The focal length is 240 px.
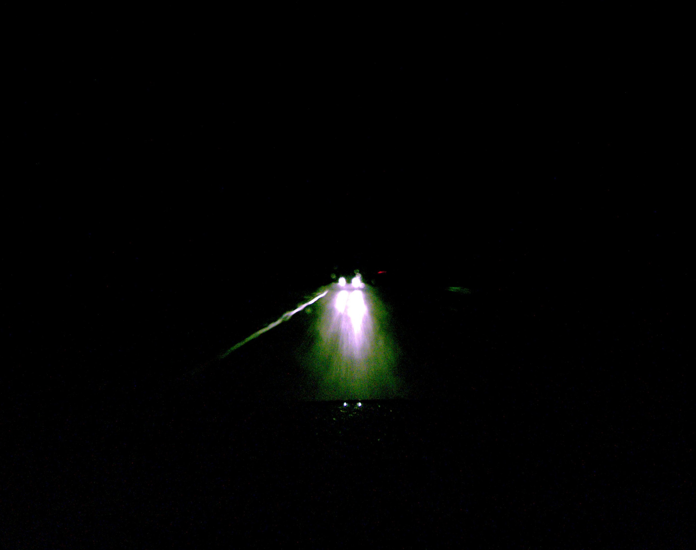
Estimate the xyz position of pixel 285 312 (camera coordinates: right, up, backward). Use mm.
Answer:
(-2728, -1502, -10476)

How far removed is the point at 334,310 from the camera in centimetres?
1184

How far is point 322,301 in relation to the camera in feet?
52.5

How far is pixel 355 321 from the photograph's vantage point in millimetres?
8867

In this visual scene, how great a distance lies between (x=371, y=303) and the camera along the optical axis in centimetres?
1424

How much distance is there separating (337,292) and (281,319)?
549 inches

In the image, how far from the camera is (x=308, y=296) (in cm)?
1722

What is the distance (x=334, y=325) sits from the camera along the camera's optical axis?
8367 millimetres

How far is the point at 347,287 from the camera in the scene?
30.5 m

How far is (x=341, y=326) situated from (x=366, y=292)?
1427 centimetres

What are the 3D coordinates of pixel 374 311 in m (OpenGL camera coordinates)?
(1.13, -1.52, -10.97)

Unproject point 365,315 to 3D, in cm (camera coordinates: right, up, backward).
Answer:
(66, -155, -1014)

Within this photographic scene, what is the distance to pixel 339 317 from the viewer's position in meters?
10.0

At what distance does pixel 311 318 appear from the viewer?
983 centimetres
